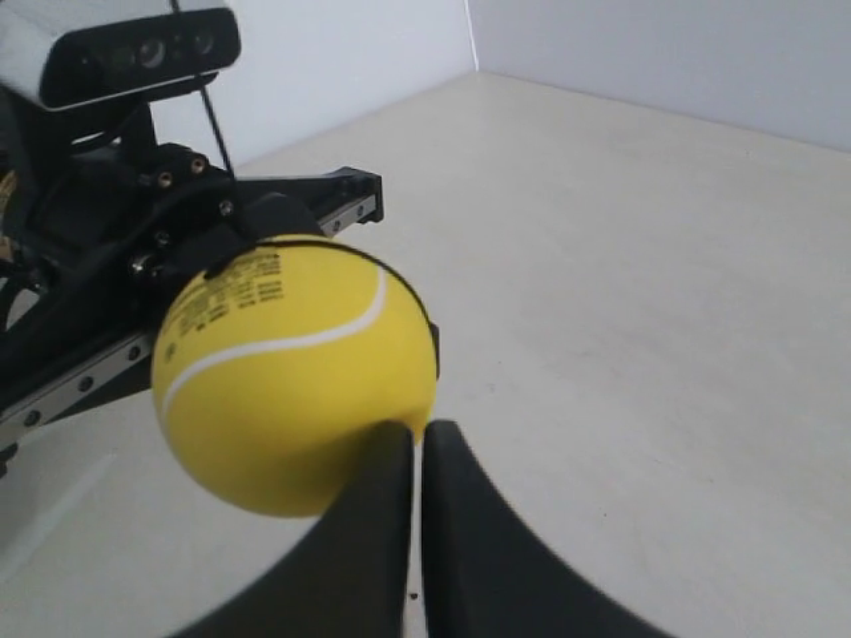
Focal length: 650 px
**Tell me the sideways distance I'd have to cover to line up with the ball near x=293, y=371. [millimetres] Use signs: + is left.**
+22

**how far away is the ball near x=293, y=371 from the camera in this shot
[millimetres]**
114

